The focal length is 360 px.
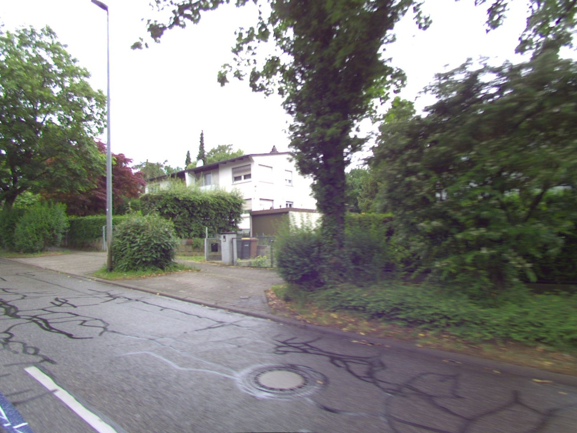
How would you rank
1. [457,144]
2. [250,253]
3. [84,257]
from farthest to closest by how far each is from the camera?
1. [84,257]
2. [250,253]
3. [457,144]

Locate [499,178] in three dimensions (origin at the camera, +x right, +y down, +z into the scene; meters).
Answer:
(2.93, -0.52, 5.09)

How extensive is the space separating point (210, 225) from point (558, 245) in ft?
52.7

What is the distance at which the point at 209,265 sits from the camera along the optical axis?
45.4ft

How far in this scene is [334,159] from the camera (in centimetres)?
670

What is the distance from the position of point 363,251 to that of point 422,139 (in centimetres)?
211

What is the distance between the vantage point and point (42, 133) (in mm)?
19353

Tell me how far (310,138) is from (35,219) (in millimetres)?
17536

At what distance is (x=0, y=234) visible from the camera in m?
19.3

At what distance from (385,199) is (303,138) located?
1968 mm

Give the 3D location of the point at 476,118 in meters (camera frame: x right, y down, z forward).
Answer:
(2.99, -1.52, 5.82)

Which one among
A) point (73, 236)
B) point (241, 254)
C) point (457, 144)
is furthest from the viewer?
point (73, 236)

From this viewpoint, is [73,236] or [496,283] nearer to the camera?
[496,283]

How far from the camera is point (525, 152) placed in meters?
4.75

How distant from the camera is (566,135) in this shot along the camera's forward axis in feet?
18.5

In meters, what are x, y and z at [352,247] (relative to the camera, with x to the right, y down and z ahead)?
(1.22, 0.58, 6.98)

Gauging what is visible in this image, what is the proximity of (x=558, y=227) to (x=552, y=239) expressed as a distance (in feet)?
2.69

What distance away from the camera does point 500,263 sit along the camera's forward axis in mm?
5531

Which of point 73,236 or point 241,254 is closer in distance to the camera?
point 241,254

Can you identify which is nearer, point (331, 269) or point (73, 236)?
point (331, 269)

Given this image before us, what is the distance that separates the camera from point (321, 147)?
6.88m

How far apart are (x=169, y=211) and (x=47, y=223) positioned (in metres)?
6.79

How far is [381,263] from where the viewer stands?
654 cm
